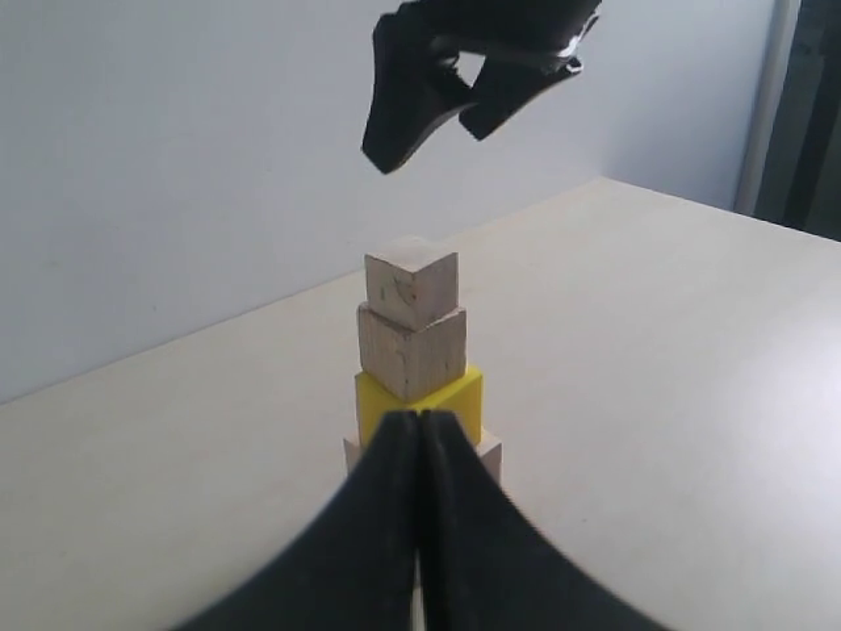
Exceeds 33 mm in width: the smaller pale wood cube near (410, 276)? Yes
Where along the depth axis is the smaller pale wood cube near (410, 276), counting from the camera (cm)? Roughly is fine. 36
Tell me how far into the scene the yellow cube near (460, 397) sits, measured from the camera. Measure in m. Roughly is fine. 0.41
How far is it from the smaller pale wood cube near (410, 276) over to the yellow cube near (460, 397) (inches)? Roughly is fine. 4
